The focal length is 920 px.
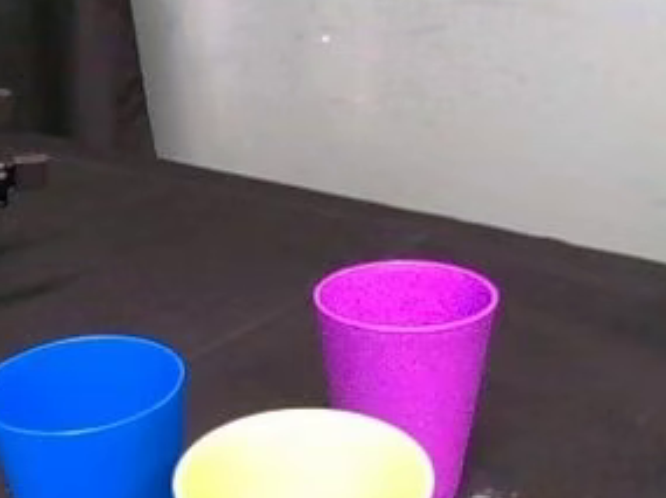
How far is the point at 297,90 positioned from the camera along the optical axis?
109.6 centimetres

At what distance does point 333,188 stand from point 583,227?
313 millimetres

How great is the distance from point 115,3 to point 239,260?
582 millimetres

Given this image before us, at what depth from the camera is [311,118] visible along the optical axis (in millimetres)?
1094

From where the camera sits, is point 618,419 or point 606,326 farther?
point 606,326

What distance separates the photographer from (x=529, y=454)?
0.375 metres

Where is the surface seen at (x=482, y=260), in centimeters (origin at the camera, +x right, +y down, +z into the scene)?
(9.1, 0.9, 58.7)

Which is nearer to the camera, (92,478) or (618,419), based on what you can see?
(92,478)

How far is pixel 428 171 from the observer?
100.1cm

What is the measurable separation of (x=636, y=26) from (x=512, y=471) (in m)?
0.557

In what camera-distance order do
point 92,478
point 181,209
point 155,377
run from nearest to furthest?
point 92,478
point 155,377
point 181,209

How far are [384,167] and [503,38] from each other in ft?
0.646

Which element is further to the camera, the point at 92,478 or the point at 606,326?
the point at 606,326

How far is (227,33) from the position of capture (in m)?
1.153

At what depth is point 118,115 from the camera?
3.612 feet

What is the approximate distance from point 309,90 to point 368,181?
12.5 cm

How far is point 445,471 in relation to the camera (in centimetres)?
33.1

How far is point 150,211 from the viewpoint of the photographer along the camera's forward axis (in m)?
0.708

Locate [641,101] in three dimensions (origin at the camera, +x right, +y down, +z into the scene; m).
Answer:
(0.258, -0.120, 0.832)

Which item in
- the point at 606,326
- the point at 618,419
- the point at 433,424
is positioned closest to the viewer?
the point at 433,424

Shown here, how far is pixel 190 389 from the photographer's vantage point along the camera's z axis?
436mm

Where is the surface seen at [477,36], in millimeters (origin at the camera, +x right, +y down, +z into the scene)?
(133, -196, 921)

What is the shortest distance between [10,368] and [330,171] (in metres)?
0.829
